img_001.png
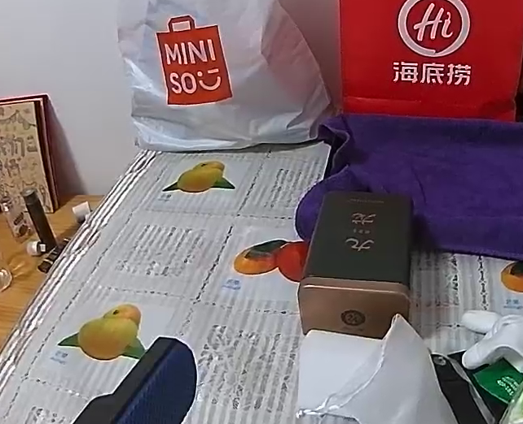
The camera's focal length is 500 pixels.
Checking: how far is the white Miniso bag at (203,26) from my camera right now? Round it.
52cm, roughly.
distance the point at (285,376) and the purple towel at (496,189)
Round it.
About 32cm apart.
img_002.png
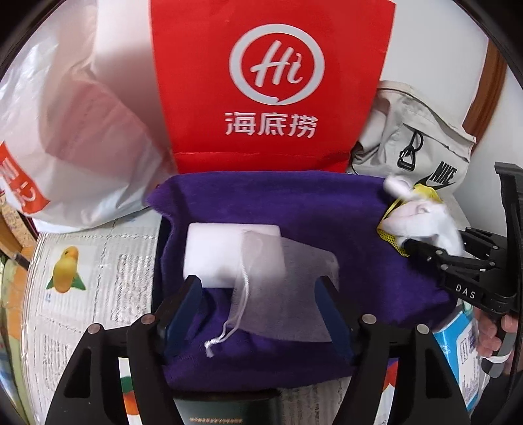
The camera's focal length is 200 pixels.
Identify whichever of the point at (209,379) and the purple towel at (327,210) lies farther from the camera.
That would be the purple towel at (327,210).
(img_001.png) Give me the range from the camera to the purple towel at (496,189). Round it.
About 51cm.
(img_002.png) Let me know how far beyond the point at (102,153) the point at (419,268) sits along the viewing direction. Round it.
That's about 7cm.
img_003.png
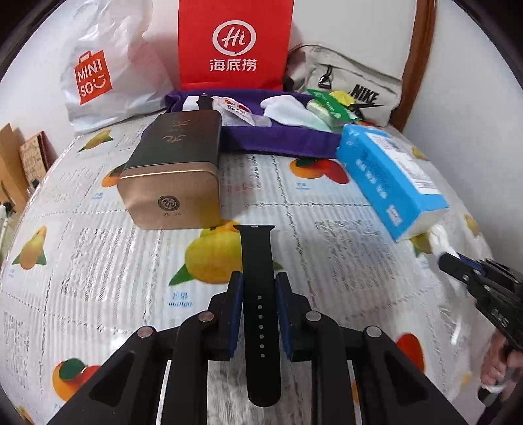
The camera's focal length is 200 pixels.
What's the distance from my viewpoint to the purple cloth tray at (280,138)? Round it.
I'd estimate 23cm.
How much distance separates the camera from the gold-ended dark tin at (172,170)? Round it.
12cm, roughly.
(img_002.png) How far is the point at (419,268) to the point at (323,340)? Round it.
Straight line: 18cm.
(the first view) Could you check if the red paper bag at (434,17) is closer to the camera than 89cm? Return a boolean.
True
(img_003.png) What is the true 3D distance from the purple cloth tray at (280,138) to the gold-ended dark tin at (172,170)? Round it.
Approximately 16cm.
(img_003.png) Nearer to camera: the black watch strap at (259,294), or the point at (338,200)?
The black watch strap at (259,294) is nearer the lens.
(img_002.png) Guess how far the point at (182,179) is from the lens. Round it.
It's roughly 21cm from the lens.
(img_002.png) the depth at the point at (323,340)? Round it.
Around 14cm.
